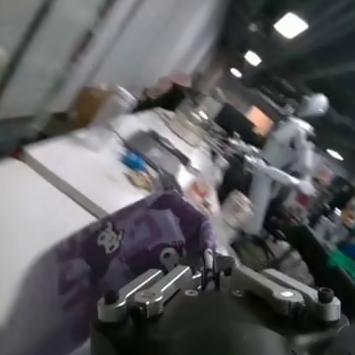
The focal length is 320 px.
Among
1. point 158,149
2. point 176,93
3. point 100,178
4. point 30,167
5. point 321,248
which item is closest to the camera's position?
point 30,167

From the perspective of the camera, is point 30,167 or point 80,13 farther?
point 80,13

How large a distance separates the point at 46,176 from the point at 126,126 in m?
0.828

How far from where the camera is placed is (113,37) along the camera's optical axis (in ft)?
9.128

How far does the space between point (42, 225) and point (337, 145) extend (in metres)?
7.928

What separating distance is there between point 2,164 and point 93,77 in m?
2.648

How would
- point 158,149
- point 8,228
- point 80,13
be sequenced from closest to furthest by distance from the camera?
1. point 8,228
2. point 158,149
3. point 80,13

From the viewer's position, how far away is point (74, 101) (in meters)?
3.132

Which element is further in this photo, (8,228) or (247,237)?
(247,237)

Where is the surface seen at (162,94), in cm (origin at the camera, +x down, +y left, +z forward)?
(-126.3, 22.8, 497.9)

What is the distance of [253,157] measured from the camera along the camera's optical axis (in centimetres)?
221.4

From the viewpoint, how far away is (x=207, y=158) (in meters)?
2.333

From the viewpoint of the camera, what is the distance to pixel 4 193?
20.91 inches

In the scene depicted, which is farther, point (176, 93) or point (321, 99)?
point (176, 93)

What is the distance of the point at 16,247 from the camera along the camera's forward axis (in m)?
0.454

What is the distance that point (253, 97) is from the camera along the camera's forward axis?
699.4cm

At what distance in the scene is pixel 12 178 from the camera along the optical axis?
1.903 feet

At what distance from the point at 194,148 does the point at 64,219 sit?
1.813 meters

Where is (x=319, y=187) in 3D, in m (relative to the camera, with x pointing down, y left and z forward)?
(0.152, -2.312, 5.180)

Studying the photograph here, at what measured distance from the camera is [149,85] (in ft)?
16.950

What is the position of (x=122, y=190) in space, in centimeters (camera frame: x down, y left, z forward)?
(3.3, 14.6, 86.4)

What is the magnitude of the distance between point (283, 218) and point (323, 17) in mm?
3417

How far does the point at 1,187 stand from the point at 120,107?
451 mm
